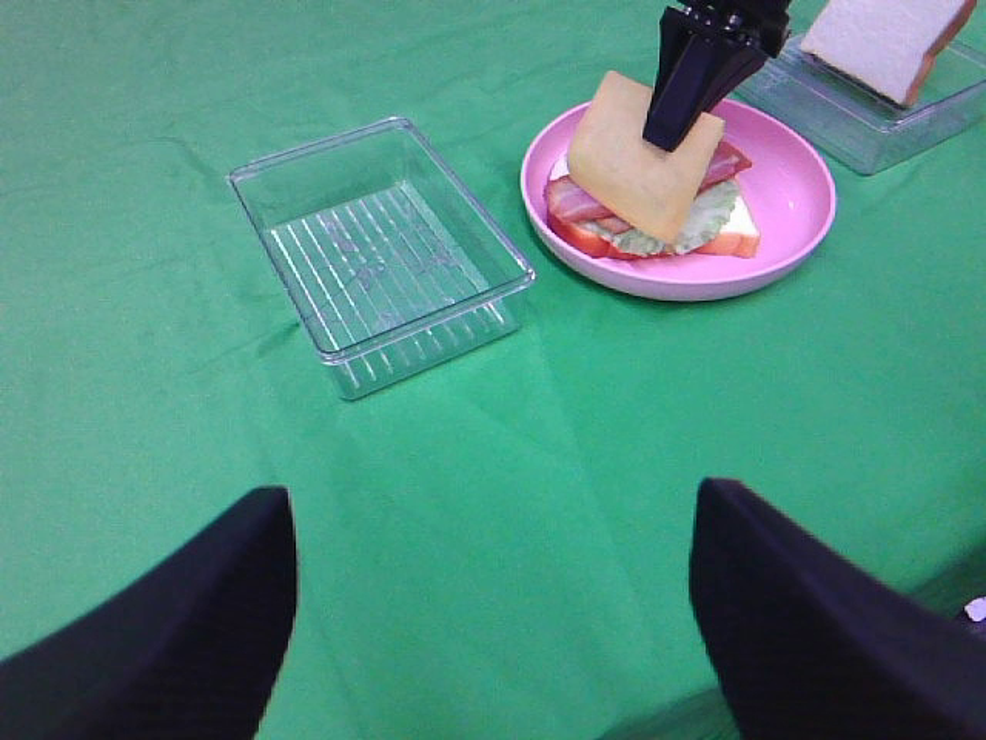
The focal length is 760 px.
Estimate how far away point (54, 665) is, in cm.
7.1
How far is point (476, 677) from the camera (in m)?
0.34
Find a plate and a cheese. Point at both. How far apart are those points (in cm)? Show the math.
Plate: at (789, 188), depth ≈ 54.1 cm
Cheese: at (644, 184), depth ≈ 46.4 cm
Gap across the image ≈ 11.8 cm
Depth gap = 54.1 − 46.4 = 7.7 cm
Total distance = √(gap across the image² + depth gap²) = √(11.8² + 7.7²) = 14.1 cm
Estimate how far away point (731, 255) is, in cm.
50.6
